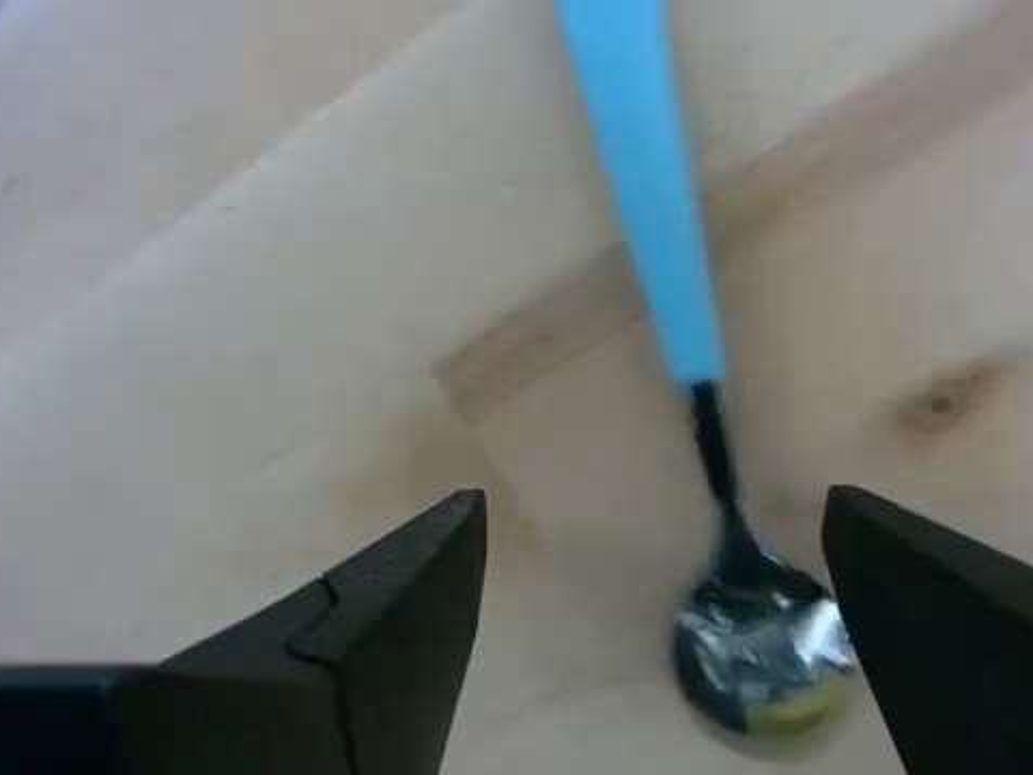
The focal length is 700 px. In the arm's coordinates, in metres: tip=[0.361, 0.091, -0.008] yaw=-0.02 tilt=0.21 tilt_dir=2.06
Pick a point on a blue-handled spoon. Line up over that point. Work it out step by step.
Blue-handled spoon: at (642, 237)
Spot straight below the gripper: (659, 502)
Offset right in the image ≈ -0.003 m
Offset up in the image ≈ 0.042 m
Image right, in the arm's axes = (cos(yaw), sin(yaw)) = (cos(-0.02), sin(-0.02)) = (1.000, -0.020)
Image up, in the arm's axes = (-sin(yaw), cos(yaw)) = (0.020, 1.000)
Move = offset right × image right + offset up × image up = -0.003 × (1.000, -0.020) + 0.042 × (0.020, 1.000) = (-0.002, 0.042) m
Target = tip + move = (0.361, 0.091) + (-0.002, 0.042) = (0.359, 0.133) m
Distance to move = √((-0.002)² + 0.042²) = 0.042 m
Lined up before the move (within 0.02 m)? 0.042 ≥ 0.02, so no
